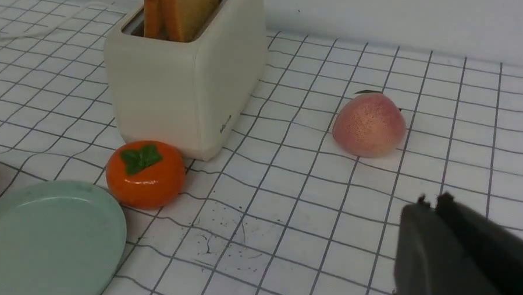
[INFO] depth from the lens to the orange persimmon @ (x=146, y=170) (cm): 56.6
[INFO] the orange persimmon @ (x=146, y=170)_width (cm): 8.5
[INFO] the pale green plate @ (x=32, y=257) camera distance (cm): 55.5
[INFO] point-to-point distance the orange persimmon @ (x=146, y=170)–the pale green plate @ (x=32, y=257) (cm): 14.8
